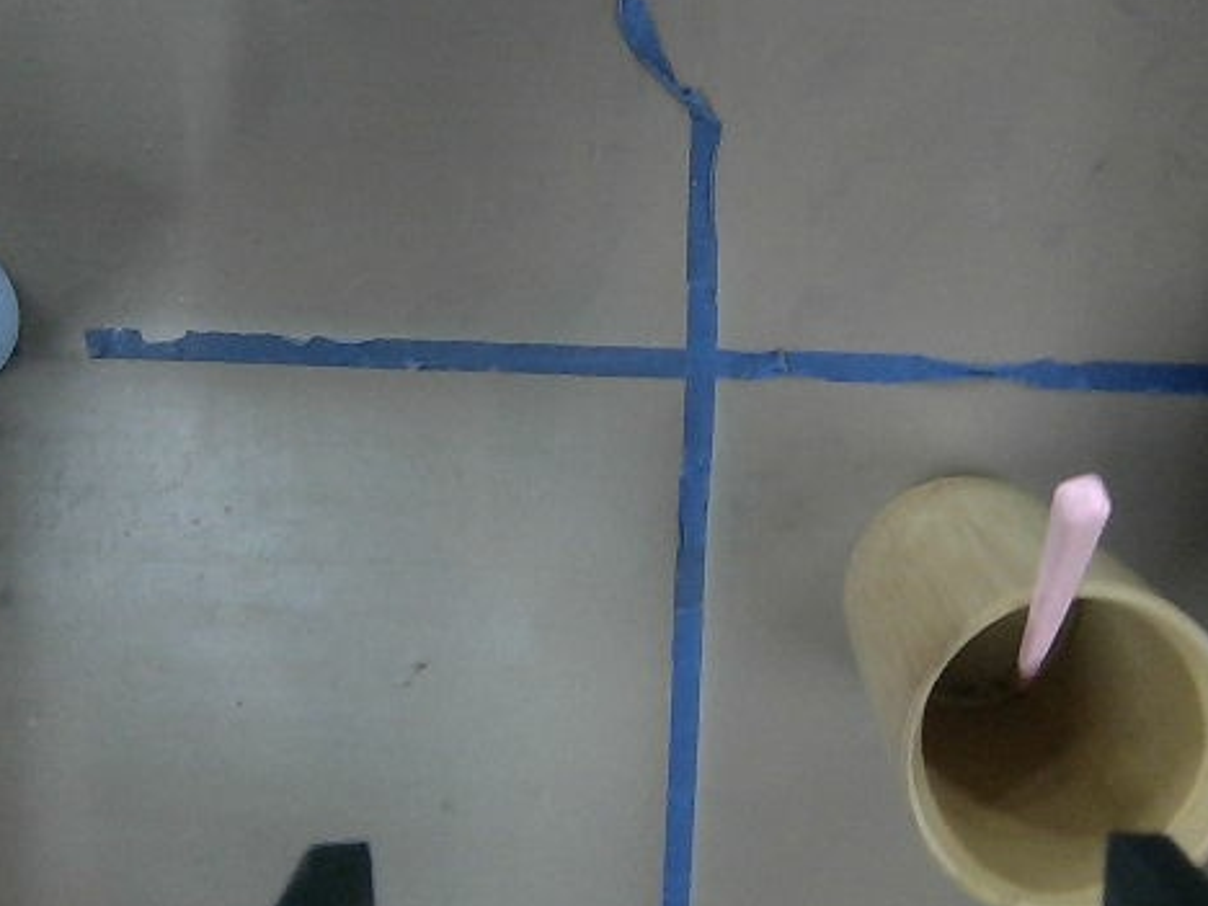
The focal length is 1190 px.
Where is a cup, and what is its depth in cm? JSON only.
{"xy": [1129, 736], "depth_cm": 32.0}
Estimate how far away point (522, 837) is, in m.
0.423
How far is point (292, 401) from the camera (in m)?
0.403
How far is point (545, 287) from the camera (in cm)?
39.3
